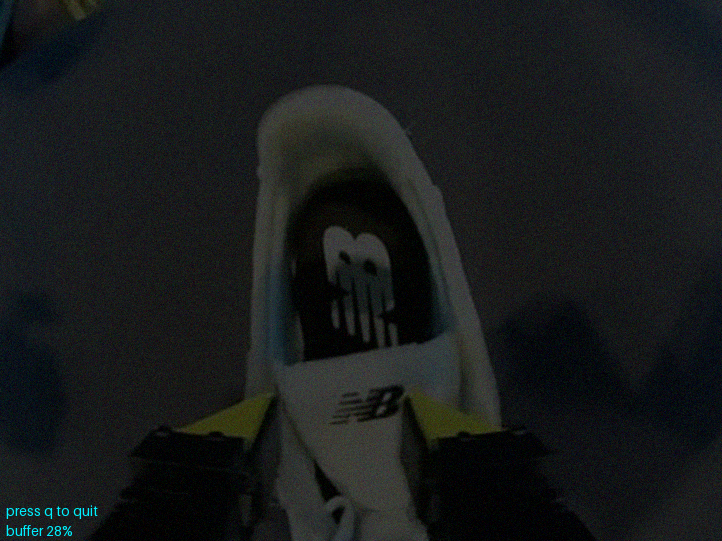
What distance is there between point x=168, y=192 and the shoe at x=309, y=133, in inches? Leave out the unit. 6.5
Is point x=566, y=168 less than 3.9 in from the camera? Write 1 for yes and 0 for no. 0
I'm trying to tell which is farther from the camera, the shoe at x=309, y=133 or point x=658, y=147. point x=658, y=147
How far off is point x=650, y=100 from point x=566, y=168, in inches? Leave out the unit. 4.1
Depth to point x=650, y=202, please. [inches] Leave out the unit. 8.7
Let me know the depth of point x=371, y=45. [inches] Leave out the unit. 9.7
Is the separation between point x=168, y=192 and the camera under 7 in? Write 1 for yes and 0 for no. 0
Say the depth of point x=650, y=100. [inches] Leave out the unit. 9.0
